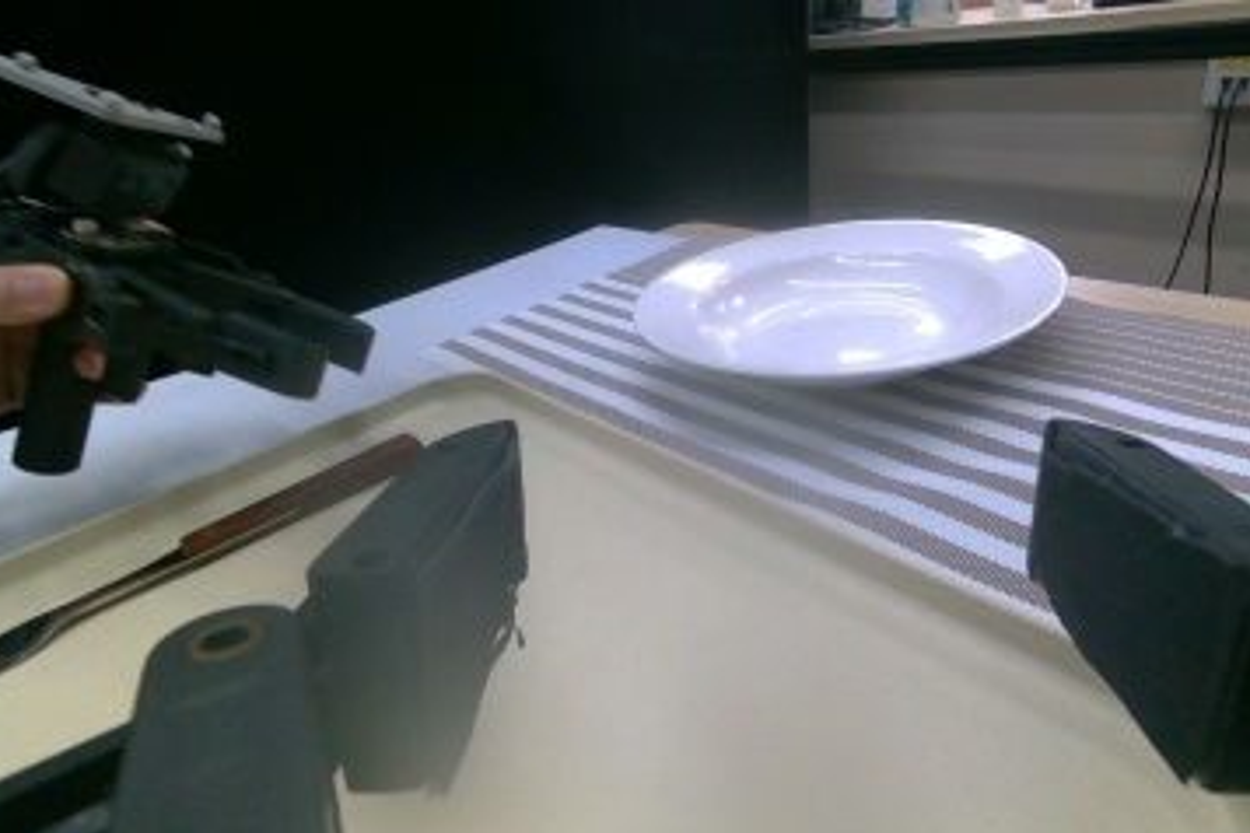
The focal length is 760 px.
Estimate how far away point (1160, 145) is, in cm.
126.7
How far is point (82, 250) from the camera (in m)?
0.291
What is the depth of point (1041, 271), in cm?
36.3
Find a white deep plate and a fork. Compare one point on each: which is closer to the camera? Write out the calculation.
White deep plate: at (852, 302), depth ≈ 43.0 cm
Fork: at (369, 467), depth ≈ 33.6 cm
Compare the depths: 33.6 < 43.0
Closer to the camera: fork
